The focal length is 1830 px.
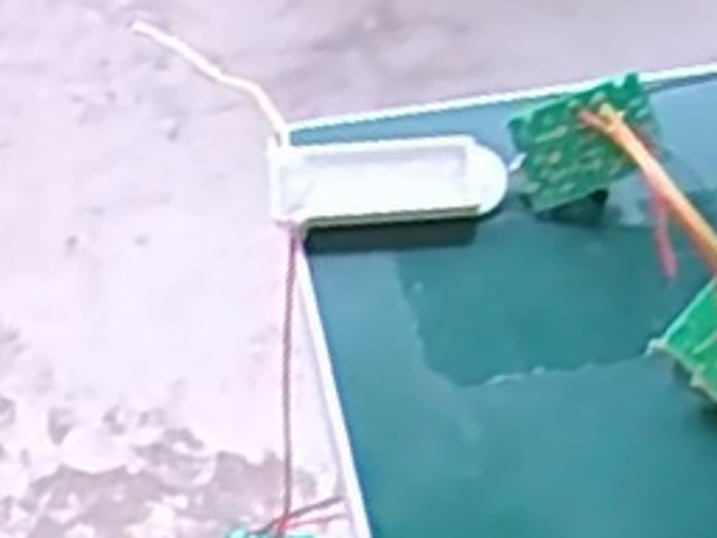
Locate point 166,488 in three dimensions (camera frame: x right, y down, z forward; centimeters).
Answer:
(-13.9, 15.9, 132.1)

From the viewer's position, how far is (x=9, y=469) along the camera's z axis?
1325 mm

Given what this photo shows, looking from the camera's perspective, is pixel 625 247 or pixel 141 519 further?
pixel 141 519

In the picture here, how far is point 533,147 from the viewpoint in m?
0.47

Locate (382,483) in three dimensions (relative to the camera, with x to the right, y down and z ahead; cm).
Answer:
(0.5, 4.8, 41.0)

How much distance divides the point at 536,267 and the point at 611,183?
0.102ft

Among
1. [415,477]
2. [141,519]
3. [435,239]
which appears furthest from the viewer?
[141,519]

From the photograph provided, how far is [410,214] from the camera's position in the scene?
0.46 metres

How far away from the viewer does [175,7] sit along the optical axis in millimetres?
1709

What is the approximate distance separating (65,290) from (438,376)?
3.465 feet

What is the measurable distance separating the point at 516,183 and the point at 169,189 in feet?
3.55

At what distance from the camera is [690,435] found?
16.51 inches

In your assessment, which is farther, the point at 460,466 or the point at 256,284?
the point at 256,284

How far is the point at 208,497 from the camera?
132.5 centimetres

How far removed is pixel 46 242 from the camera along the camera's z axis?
1480mm

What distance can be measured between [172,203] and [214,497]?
0.995ft

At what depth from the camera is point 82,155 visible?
154.5 centimetres

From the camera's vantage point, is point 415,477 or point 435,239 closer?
point 415,477

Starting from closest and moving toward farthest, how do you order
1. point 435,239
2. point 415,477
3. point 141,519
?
1. point 415,477
2. point 435,239
3. point 141,519

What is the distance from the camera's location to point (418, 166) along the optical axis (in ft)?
1.52

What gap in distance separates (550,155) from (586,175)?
0.033 ft

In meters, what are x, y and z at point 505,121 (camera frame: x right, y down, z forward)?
(0.037, -0.037, 0.475)

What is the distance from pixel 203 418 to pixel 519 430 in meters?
0.98
